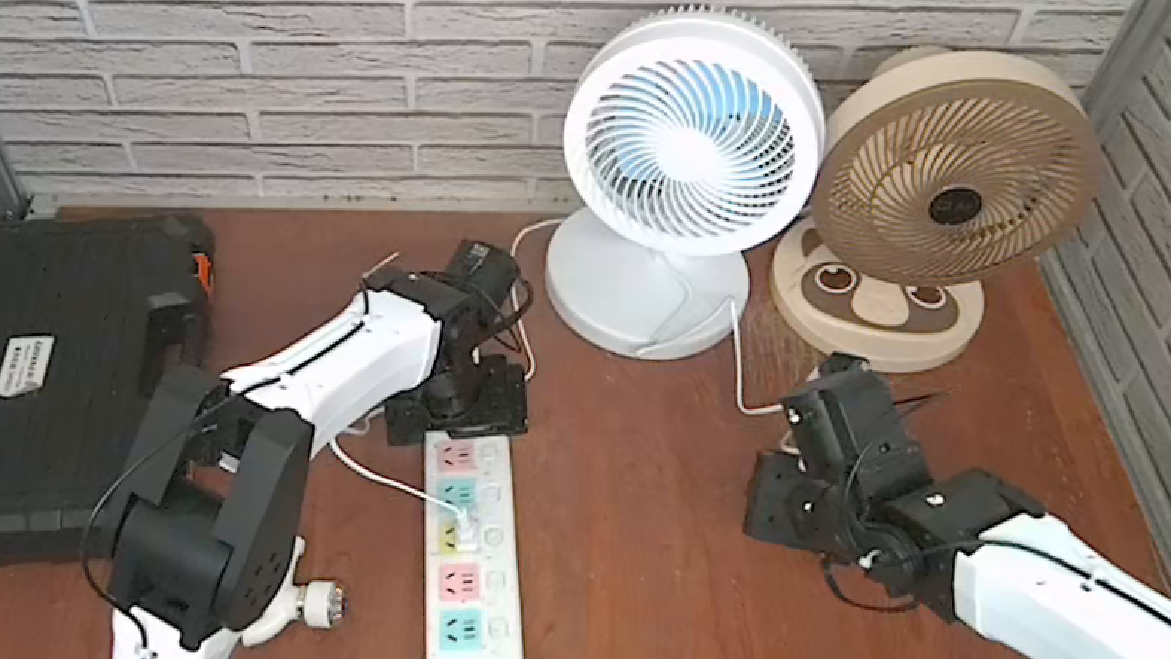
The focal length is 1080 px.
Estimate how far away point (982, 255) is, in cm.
99.1
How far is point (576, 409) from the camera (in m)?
1.064
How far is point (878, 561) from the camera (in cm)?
61.9
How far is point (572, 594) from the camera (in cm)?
94.3
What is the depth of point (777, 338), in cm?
111.5
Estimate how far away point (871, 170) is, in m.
0.932
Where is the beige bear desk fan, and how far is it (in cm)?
(942, 177), 92.3 cm
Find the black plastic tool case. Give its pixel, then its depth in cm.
(37, 377), 98.6 cm
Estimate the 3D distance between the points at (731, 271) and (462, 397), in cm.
40.3
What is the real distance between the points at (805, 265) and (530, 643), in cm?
51.0
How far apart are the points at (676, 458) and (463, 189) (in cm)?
41.6
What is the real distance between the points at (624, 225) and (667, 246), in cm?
4.4
